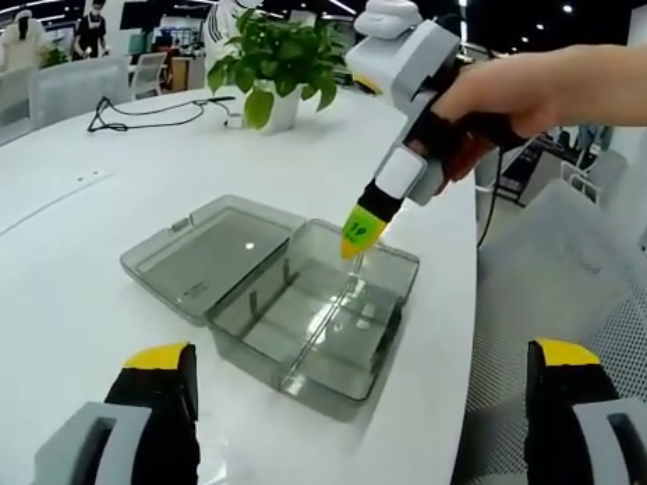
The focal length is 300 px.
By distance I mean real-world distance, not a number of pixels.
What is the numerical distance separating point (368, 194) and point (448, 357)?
0.521 ft

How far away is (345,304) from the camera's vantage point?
0.871 ft

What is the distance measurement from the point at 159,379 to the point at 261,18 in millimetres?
750

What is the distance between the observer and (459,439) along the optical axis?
0.16 metres

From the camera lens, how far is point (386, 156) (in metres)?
0.18

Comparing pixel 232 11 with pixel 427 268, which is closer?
pixel 427 268

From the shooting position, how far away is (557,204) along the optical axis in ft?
0.88

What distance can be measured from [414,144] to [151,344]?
24.2 centimetres

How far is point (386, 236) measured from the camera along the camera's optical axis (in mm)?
372

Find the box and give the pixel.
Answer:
[313,318]

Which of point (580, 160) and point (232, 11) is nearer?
point (232, 11)

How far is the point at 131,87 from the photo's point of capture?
75.94 inches

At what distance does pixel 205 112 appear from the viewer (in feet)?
2.50

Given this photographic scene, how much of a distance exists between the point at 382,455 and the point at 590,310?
20.5cm

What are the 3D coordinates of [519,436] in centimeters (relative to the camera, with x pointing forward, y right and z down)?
(14.4, 13.5, 14.9)

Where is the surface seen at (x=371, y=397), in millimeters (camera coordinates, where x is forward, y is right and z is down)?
(192, 32, 115)

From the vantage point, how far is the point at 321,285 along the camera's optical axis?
283mm

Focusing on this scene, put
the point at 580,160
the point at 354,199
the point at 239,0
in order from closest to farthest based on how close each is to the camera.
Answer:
1. the point at 354,199
2. the point at 239,0
3. the point at 580,160
